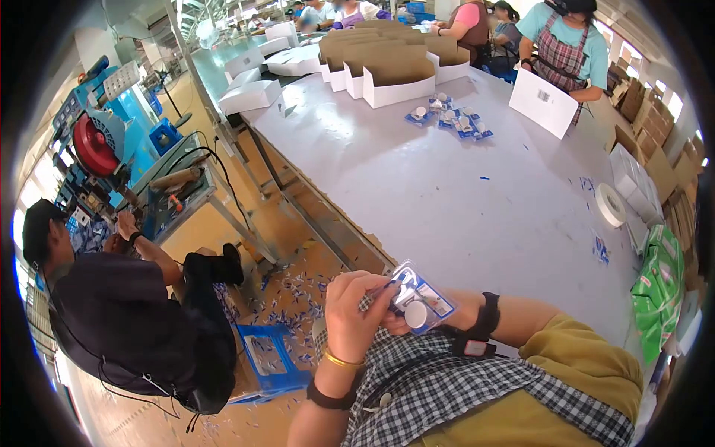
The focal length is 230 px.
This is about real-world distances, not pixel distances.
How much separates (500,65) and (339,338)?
8.619ft

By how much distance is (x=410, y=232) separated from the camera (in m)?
0.506

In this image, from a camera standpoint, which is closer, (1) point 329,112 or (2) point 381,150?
(2) point 381,150

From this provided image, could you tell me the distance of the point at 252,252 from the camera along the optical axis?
1.195m

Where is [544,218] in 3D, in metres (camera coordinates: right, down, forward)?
(0.486, -0.016, 0.481)

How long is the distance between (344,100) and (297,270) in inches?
36.73

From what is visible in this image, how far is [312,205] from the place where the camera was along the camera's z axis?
1388 millimetres

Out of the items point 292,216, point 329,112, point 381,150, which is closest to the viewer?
point 381,150

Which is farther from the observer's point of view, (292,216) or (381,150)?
(292,216)

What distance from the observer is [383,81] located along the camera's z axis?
686mm

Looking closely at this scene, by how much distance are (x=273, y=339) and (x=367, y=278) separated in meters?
0.882

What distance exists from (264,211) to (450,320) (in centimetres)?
146.1

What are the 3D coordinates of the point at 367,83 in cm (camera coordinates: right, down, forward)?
(0.7, -51.0, 71.8)

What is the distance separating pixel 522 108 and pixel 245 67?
1551mm

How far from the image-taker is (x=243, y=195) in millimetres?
1645

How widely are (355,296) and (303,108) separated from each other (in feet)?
2.722

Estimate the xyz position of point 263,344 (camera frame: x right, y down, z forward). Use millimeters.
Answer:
(-564, 666, 1047)

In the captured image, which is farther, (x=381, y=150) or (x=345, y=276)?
(x=381, y=150)

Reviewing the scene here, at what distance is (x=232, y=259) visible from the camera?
47.11 inches

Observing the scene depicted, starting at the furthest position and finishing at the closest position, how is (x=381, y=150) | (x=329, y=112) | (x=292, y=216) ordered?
(x=292, y=216) > (x=329, y=112) > (x=381, y=150)

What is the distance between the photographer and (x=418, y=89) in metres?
0.743

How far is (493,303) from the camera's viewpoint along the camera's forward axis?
0.963 ft

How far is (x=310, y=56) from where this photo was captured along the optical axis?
3.326ft
